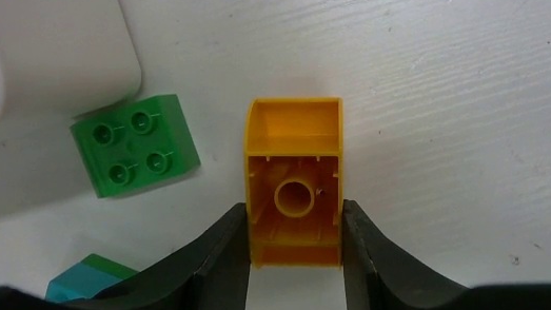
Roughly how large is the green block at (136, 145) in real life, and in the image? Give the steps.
True size ≈ 4.3 cm
Edges: (84, 163), (188, 128)
Apparent size = √((188 - 84)² + (163 - 128)²) = 110 px
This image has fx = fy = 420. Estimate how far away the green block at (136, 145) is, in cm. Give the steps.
Depth = focal length · true size / apparent size = 420 · 4.3 / 110 = 16.4 cm
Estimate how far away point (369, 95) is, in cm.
17.0
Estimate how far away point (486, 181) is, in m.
0.173
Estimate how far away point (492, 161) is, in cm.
17.1
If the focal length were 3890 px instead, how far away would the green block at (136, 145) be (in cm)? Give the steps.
Depth = focal length · true size / apparent size = 3890 · 4.3 / 110 = 152.1 cm
